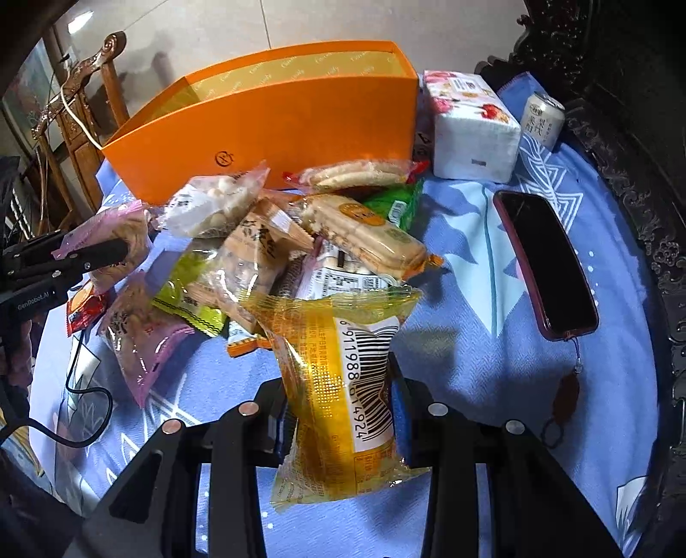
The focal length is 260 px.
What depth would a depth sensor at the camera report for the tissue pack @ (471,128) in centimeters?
19 centimeters
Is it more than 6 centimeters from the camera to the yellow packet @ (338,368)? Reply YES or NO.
YES
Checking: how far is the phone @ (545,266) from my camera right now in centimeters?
19 centimeters
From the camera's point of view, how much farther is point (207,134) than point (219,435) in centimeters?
12 centimeters
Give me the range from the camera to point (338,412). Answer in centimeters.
8 centimeters
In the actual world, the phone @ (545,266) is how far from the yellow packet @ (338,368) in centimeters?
21 centimeters
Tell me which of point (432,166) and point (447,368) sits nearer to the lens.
point (447,368)
